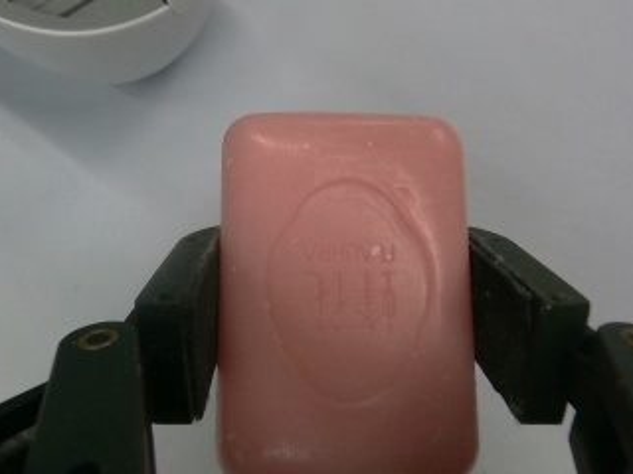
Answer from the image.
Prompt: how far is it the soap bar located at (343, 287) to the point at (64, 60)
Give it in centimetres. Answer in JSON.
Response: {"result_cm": 11}

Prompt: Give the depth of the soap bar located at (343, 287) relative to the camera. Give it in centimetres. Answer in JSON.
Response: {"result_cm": 8}

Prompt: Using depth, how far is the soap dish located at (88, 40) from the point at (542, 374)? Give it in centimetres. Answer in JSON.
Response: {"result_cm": 14}

